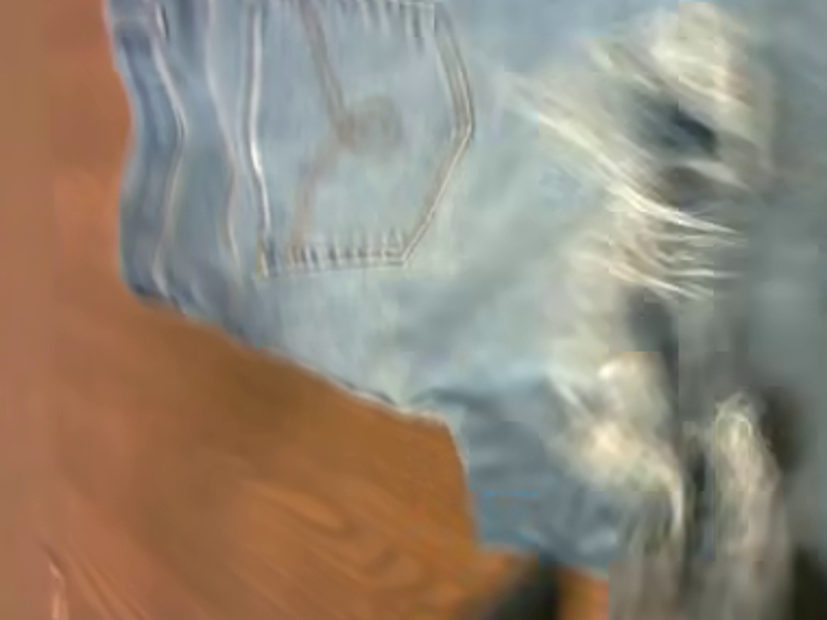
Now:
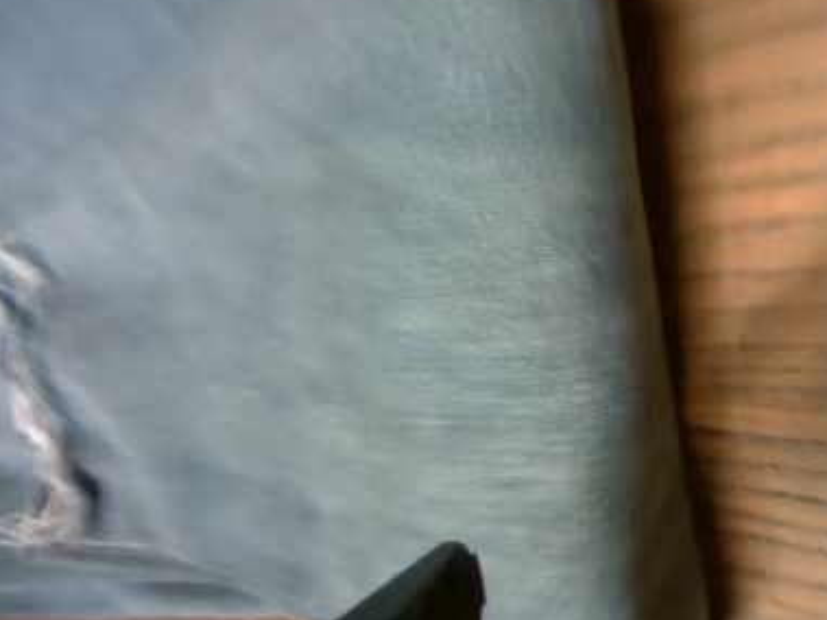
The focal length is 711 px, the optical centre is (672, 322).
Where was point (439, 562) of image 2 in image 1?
on the gripper
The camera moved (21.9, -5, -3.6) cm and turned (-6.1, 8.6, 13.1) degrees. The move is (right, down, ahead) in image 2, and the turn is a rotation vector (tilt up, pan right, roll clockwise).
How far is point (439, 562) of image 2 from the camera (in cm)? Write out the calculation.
In image 1: it moves with the camera, so can't triangulate
Depth by eye: about 8.4 cm
